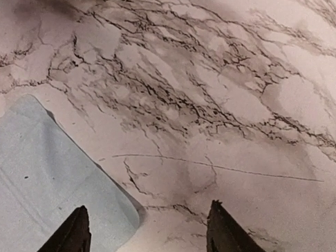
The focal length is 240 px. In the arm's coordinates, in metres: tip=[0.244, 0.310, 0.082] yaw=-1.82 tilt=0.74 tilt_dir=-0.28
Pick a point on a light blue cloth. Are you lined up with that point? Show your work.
Light blue cloth: pixel (34, 189)
Spot straight below the gripper: (144, 197)
Error right in the image ~ -0.085 m
Error up in the image ~ 0.002 m
Image right, in the arm's axes = (cos(yaw), sin(yaw)) = (cos(-1.82), sin(-1.82)) = (-0.247, -0.969)
Image up, in the arm's axes = (-sin(yaw), cos(yaw)) = (0.969, -0.247)
Move = error right * image right + error up * image up = -0.085 * (-0.247, -0.969) + 0.002 * (0.969, -0.247) = (0.023, 0.082) m
Target = tip + move = (0.244, 0.310) + (0.023, 0.082) = (0.267, 0.392) m
Distance to move = sqrt(0.023**2 + 0.082**2) = 0.085 m
Lined up (within 0.02 m)? 0.085 >= 0.02, so no
